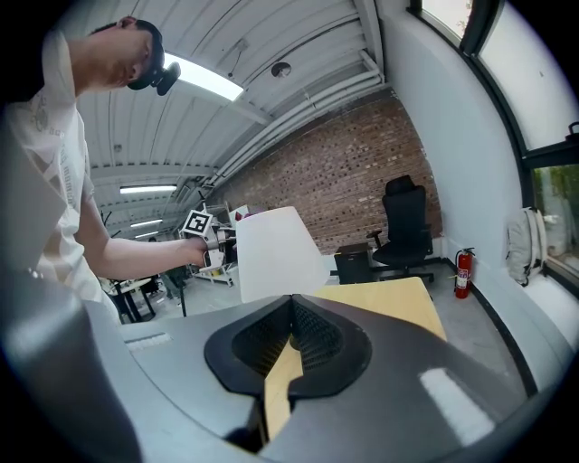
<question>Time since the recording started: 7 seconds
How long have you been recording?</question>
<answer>You told me the recording started 7 seconds ago.</answer>
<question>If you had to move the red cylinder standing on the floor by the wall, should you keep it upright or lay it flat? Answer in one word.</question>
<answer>Upright</answer>
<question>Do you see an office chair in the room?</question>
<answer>Yes, there is a black office chair near the brick wall.</answer>
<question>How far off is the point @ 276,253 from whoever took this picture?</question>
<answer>0.24 metres.</answer>
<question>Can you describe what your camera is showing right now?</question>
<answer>A person wearing something on their head stands at the left of a workspace with a brick wall, a black office chair and a red fire extinguisher, while a white object and a light wooden surface are seen beyond dark gripper jaws.</answer>
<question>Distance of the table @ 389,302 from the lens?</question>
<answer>0.35 metres.</answer>
